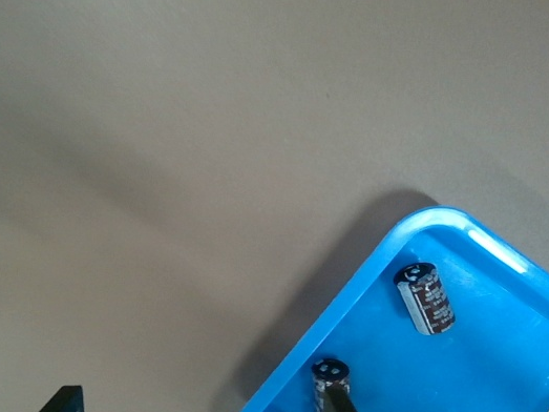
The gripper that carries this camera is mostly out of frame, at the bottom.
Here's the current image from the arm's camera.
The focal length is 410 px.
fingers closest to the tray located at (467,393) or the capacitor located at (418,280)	The capacitor
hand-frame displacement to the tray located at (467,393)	Right by 213 mm / down by 71 mm / forward by 174 mm
